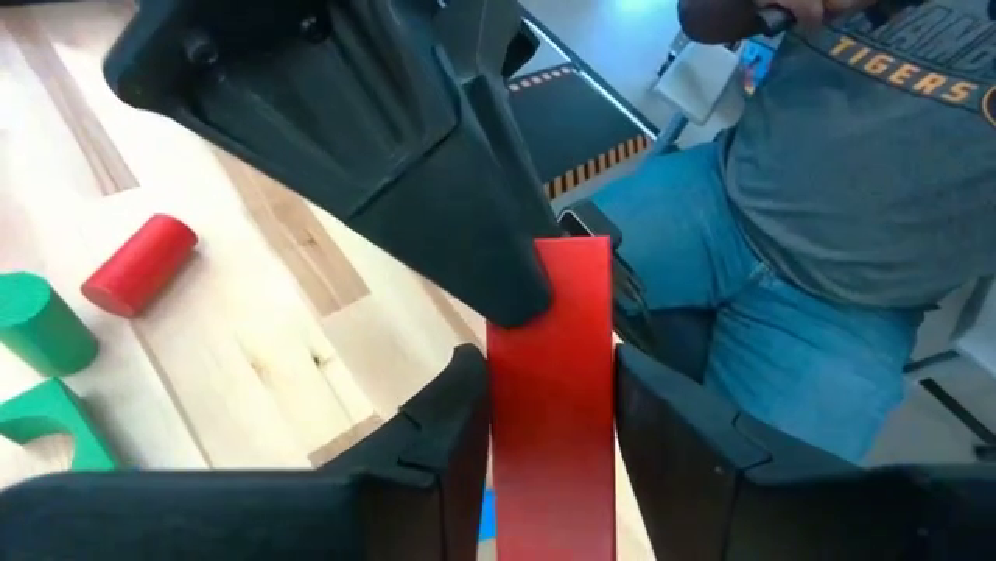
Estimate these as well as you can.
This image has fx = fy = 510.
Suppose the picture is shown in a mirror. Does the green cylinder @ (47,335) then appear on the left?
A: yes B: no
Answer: B: no
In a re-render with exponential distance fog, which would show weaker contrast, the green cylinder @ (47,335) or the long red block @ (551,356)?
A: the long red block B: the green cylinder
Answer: B: the green cylinder
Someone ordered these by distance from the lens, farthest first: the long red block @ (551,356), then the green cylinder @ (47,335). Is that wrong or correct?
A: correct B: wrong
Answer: B: wrong
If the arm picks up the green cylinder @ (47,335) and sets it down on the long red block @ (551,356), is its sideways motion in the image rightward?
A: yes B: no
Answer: A: yes
